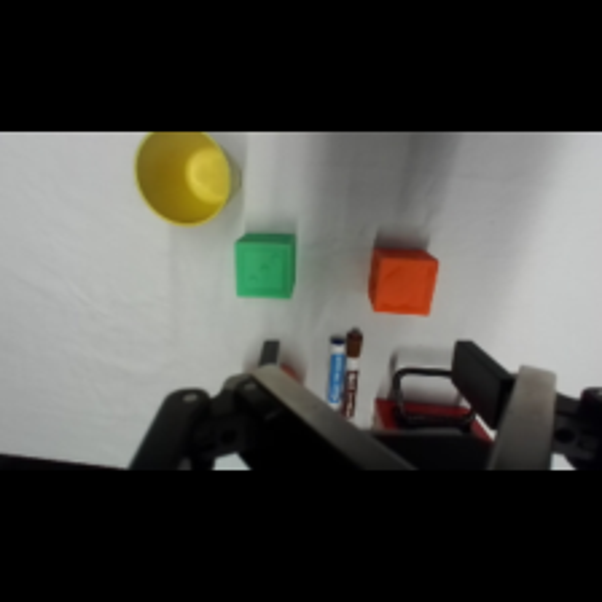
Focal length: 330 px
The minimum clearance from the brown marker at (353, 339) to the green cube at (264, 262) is 9 centimeters.
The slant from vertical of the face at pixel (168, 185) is 7°.
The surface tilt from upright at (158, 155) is 4°.
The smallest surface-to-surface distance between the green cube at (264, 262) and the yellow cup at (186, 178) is 3 centimeters.
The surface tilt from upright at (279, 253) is 88°.
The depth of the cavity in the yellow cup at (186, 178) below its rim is 8 centimeters.
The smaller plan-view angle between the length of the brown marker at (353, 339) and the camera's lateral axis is 88°.
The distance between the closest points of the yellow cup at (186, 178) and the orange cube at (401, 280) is 14 centimeters.
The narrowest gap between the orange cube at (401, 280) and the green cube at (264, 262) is 8 centimeters.
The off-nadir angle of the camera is 19°.
